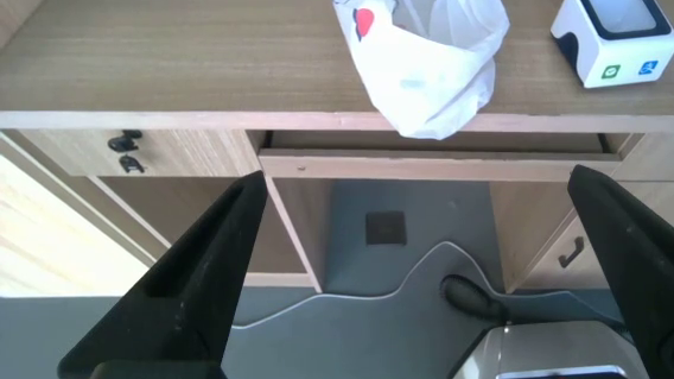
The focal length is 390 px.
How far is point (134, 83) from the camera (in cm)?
46.6
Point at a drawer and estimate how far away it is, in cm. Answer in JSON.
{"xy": [175, 153], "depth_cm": 52.2}
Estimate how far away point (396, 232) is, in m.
1.139
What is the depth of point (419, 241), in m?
1.121
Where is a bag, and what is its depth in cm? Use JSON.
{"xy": [423, 24], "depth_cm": 51.7}
